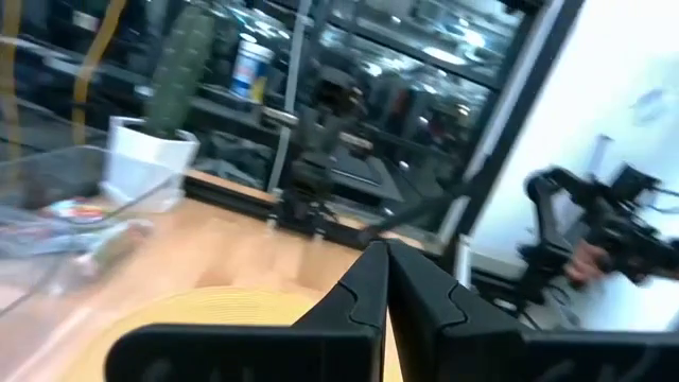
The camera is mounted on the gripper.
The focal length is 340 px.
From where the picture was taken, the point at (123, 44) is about 290.1 cm away.
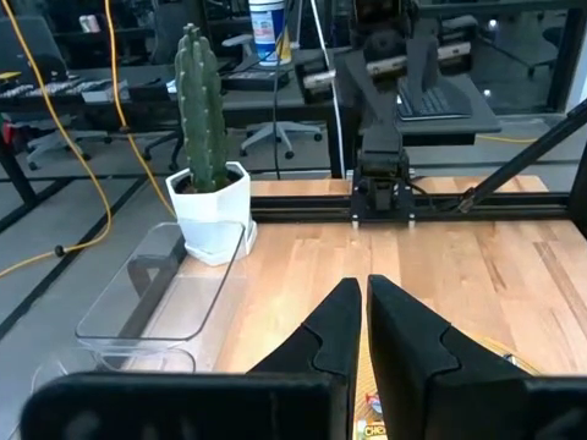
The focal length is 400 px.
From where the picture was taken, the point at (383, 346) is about 8.9 cm away.
